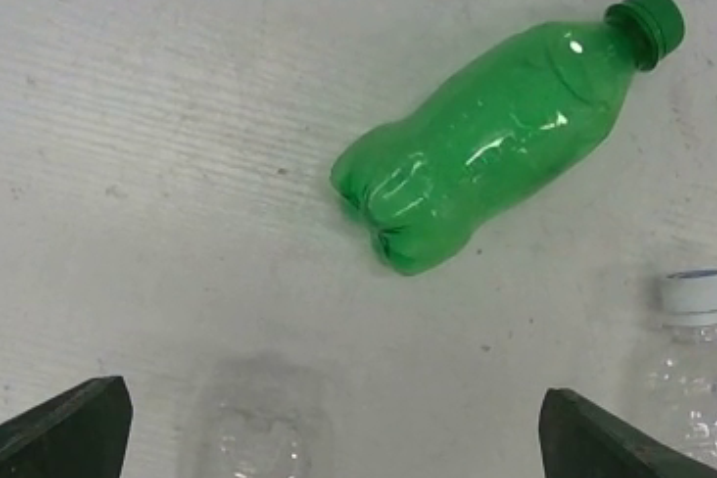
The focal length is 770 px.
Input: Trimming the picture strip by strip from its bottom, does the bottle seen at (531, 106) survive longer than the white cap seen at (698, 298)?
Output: yes
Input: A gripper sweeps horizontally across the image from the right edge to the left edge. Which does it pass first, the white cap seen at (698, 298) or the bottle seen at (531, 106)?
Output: the white cap
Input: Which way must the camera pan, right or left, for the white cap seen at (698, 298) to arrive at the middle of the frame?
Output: right
